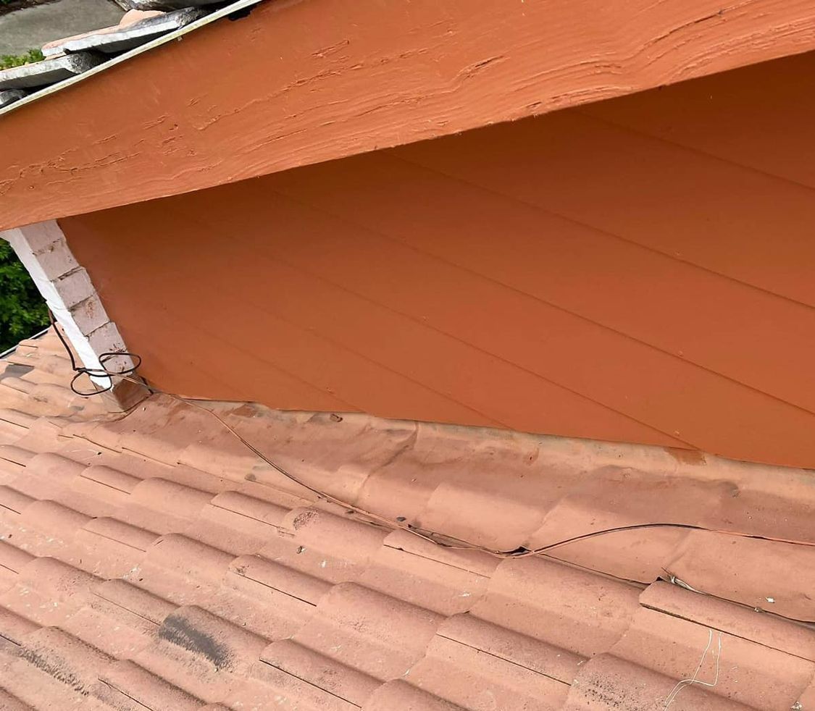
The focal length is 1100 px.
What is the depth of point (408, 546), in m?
2.45
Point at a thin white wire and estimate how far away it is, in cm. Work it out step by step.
Location: (697, 672)
Edges: (666, 709), (721, 632)
Size in the image = sqrt((721 - 666)**2 + (709 - 632)**2) = 95 px
True size ~ 16.2 cm
Distance = focal length * true size / size in the image = 1100 * 16.2 / 95 = 187.6 cm
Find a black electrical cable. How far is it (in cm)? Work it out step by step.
Location: (95, 371)
Edges: (48, 318), (132, 374)
Size in the image = sqrt((132 - 48)**2 + (374 - 318)**2) = 101 px
True size ~ 35.5 cm
Distance = focal length * true size / size in the image = 1100 * 35.5 / 101 = 386.6 cm
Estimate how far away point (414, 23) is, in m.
1.59
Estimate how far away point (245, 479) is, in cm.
307.7
